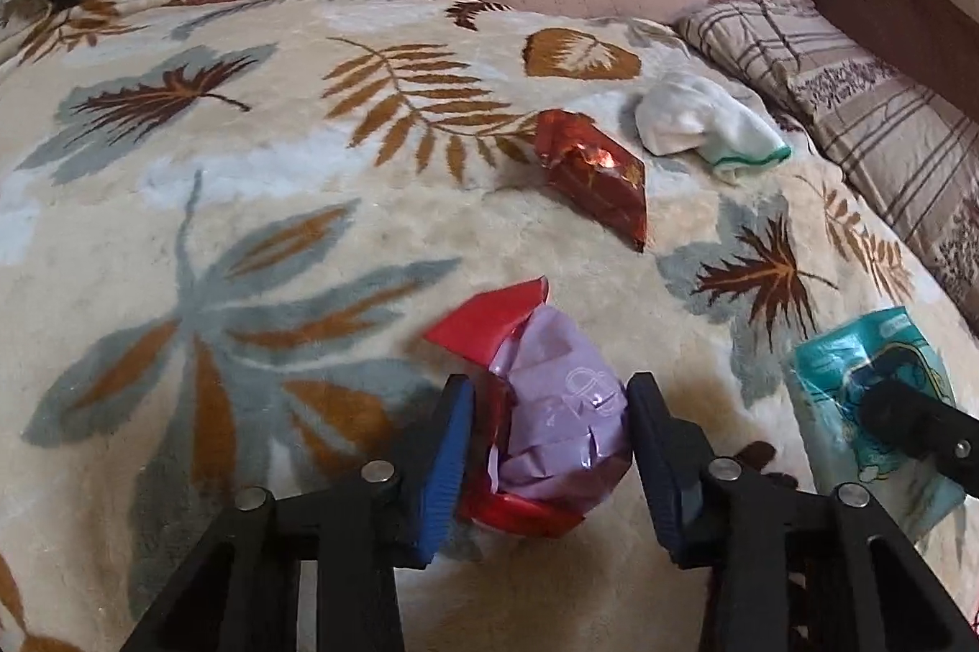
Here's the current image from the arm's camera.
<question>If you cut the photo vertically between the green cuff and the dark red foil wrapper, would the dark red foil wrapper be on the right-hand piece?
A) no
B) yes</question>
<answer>A</answer>
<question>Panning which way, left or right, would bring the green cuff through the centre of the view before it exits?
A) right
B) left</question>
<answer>A</answer>
